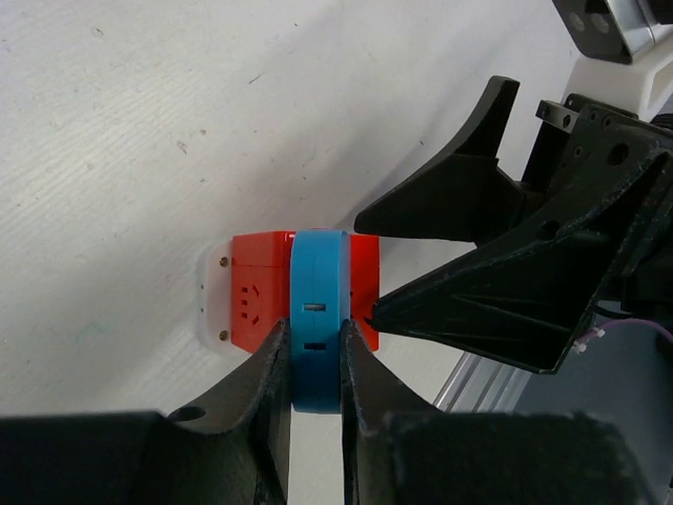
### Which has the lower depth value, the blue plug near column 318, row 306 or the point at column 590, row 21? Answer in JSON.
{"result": "blue plug near column 318, row 306"}

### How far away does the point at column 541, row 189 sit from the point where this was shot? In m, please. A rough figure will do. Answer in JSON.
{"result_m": 0.22}

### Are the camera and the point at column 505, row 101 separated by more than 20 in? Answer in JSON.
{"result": false}

